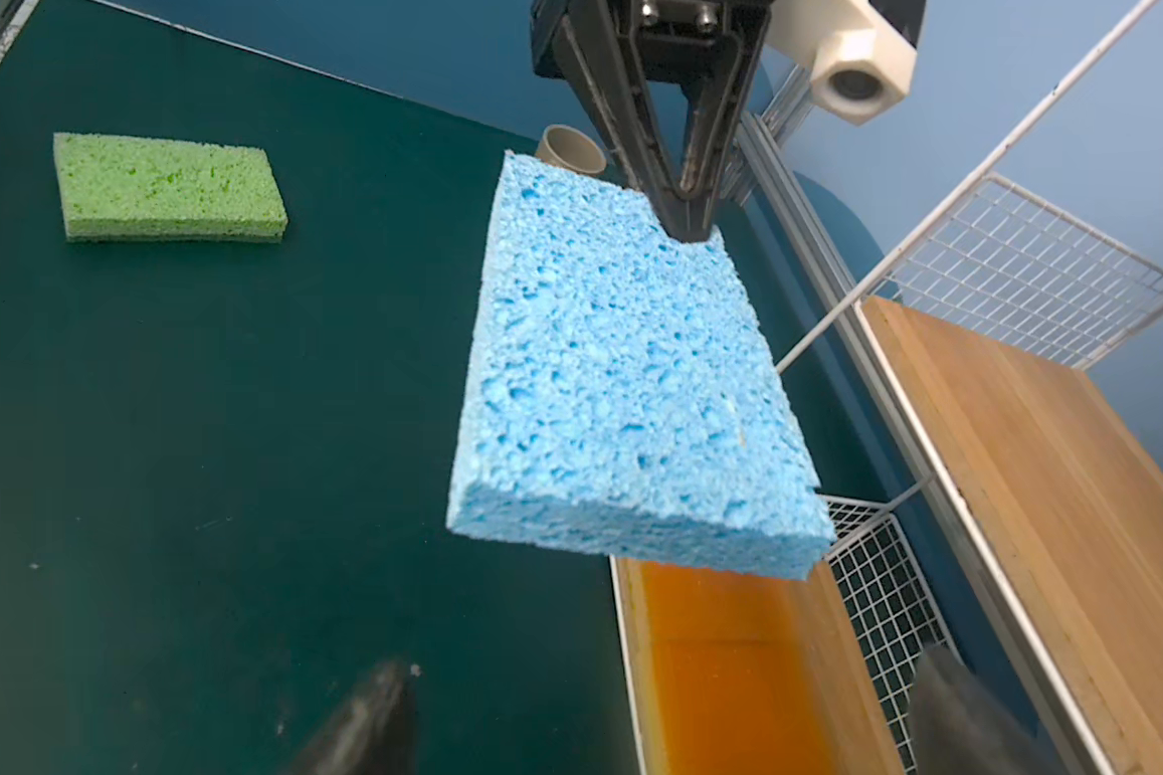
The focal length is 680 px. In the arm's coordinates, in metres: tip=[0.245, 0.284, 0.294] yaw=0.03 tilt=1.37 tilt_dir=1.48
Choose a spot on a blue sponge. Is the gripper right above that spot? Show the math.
Blue sponge: at (627, 433)
Where the gripper would land: below the picture
Error right in the picture ≈ 0.001 m
Error up in the picture ≈ 0.049 m
Picture right, in the arm's axes = (cos(yaw), sin(yaw)) = (cos(0.03), sin(0.03)) = (1.000, 0.030)
Picture up, in the arm's axes = (-sin(yaw), cos(yaw)) = (-0.030, 1.000)
Move = error right × picture right + error up × picture up = 0.001 × (1.000, 0.030) + 0.049 × (-0.030, 1.000) = (0.000, 0.049) m
Goal = tip + move = (0.245, 0.284) + (0.000, 0.049) = (0.245, 0.333) m
Distance to move = √(0.000² + 0.049²) = 0.049 m
Lined up (within 0.02 m)? 0.049 ≥ 0.02, so no
